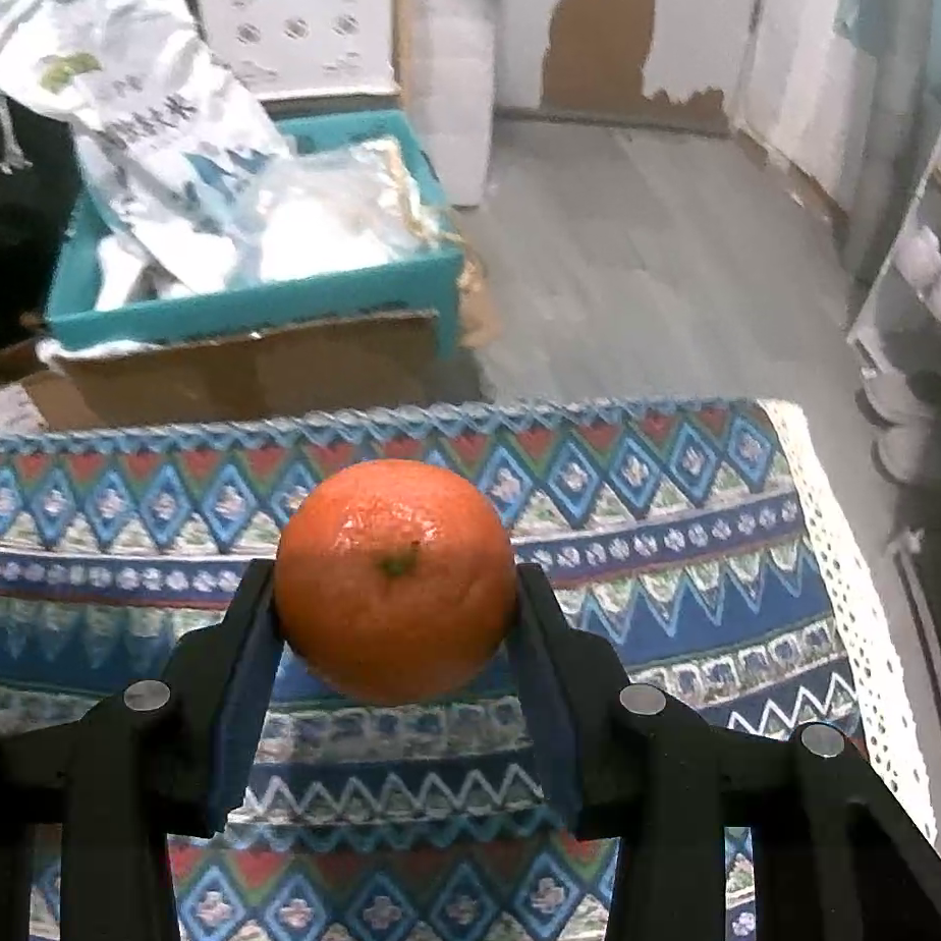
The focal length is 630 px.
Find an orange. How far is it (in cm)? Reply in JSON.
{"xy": [394, 579], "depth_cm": 9.7}
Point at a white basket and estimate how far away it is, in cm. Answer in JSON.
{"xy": [297, 28], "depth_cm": 58.1}
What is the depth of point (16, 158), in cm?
44.1
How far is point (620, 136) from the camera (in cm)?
144.4
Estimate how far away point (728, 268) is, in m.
1.089
